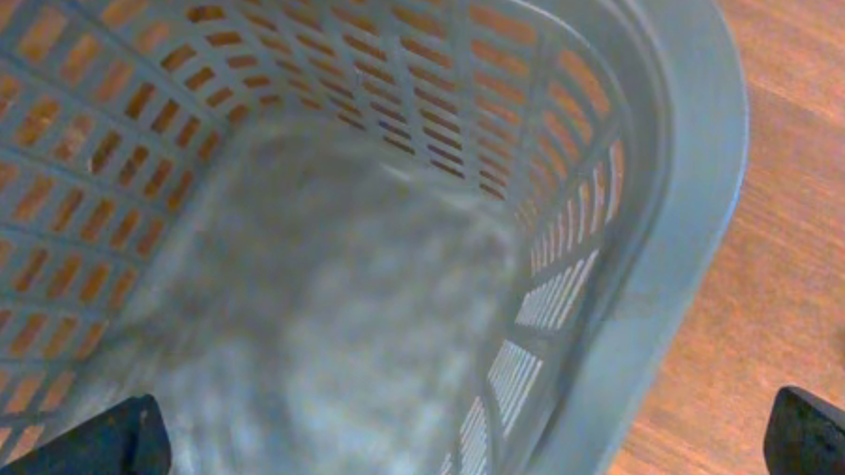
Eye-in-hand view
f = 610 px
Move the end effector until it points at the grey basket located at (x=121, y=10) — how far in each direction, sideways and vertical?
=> Left 176 mm, up 29 mm.
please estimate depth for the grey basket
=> About 304 mm.
